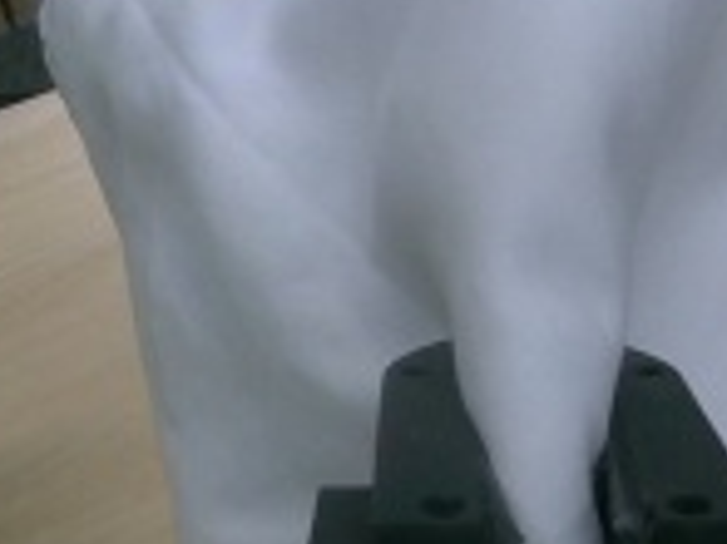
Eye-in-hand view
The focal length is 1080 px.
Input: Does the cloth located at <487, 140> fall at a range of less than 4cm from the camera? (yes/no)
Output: No
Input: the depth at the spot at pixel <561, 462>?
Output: 8.6cm
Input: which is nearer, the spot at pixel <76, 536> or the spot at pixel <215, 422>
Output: The spot at pixel <215, 422>
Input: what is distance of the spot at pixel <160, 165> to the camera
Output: 13.9cm
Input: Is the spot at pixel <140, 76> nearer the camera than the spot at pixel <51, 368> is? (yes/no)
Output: Yes
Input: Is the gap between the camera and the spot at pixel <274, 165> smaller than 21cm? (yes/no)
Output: Yes
